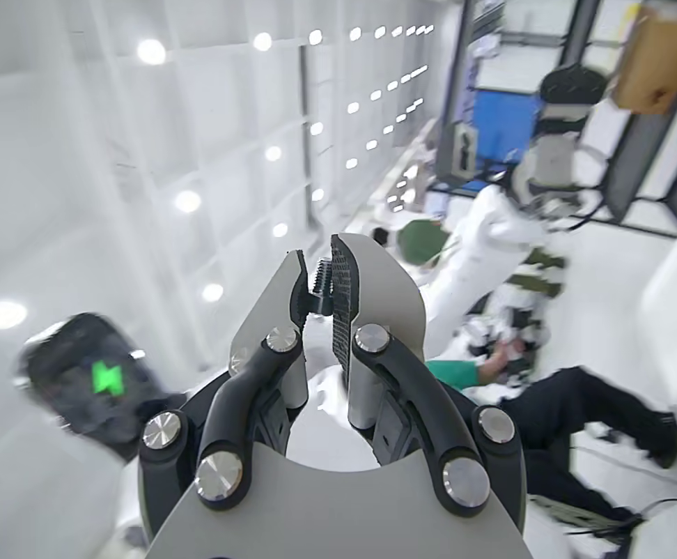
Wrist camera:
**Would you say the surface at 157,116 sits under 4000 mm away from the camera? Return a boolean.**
true

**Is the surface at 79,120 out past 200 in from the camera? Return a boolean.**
false

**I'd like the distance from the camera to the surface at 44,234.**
about 217.1 cm

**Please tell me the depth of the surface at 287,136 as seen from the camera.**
about 401.3 cm

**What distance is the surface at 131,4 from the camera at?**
about 240.8 cm

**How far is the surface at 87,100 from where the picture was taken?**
about 213.7 cm

